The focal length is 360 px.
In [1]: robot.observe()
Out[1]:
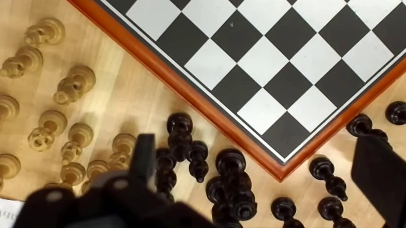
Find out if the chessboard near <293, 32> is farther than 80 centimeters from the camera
No.
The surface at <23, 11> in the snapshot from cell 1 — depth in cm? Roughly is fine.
It's roughly 37 centimeters from the lens.
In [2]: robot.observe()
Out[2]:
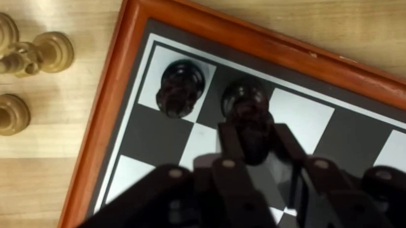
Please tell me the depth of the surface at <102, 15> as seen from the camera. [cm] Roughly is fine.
The surface at <102, 15> sits about 24 centimeters away.
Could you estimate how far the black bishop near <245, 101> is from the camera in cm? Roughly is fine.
19 centimeters or so.
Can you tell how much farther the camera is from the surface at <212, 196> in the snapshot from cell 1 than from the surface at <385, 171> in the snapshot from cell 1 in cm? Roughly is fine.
The surface at <212, 196> in the snapshot from cell 1 sits 31 centimeters further back.
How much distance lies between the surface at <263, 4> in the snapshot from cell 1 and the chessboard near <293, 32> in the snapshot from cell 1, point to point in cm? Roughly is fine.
roughly 4 centimeters
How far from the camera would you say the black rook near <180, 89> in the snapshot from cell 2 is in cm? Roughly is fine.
18 centimeters from the camera.
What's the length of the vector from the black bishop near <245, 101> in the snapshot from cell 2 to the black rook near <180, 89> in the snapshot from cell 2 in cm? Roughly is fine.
Straight line: 4 centimeters.
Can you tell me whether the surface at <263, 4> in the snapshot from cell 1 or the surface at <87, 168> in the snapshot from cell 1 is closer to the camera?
That's the surface at <263, 4> in the snapshot from cell 1.
